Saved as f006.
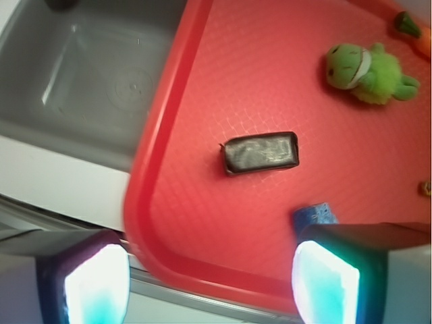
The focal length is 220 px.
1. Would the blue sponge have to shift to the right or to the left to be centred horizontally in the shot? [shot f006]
left
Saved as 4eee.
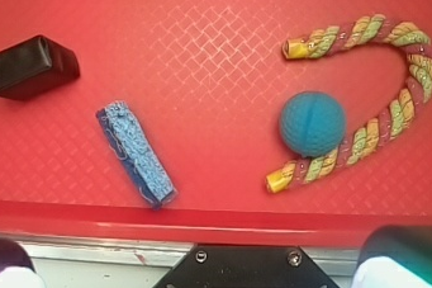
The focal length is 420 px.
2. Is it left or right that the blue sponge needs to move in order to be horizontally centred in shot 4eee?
right
